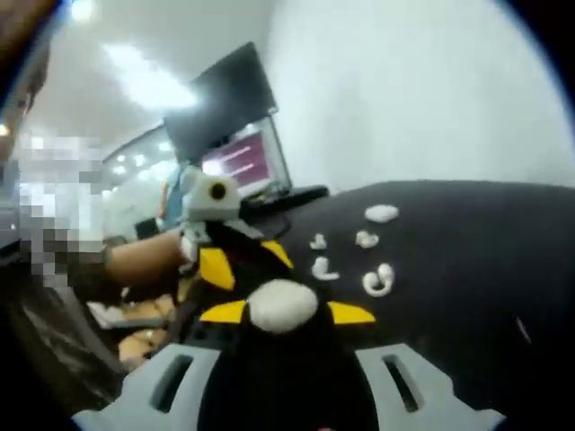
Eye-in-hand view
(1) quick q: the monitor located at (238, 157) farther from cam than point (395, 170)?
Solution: Yes
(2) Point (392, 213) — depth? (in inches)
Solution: Around 11.1 in
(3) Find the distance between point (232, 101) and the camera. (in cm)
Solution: Around 66.0 cm
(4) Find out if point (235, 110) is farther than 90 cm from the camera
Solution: No
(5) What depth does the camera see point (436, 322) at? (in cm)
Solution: Around 7.9 cm
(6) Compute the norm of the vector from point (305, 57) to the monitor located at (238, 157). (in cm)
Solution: Around 84.0 cm
